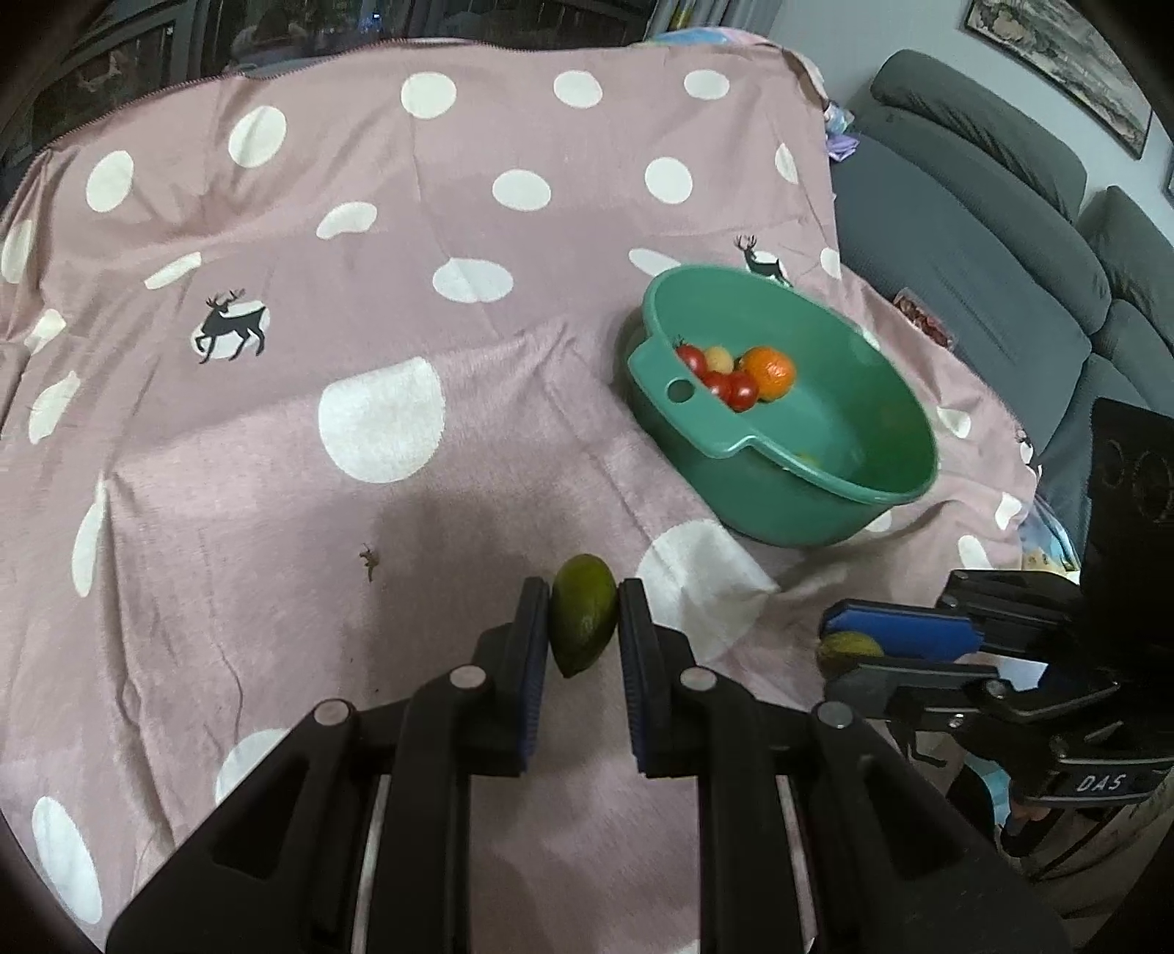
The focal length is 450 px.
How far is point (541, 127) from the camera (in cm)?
43.0
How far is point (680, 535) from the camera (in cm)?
20.3
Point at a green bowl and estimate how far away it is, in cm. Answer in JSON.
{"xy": [805, 468], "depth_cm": 16.8}
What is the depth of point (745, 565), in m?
0.188
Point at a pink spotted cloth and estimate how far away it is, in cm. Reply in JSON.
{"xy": [438, 233], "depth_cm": 36.4}
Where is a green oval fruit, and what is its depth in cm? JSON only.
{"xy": [585, 601], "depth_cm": 11.1}
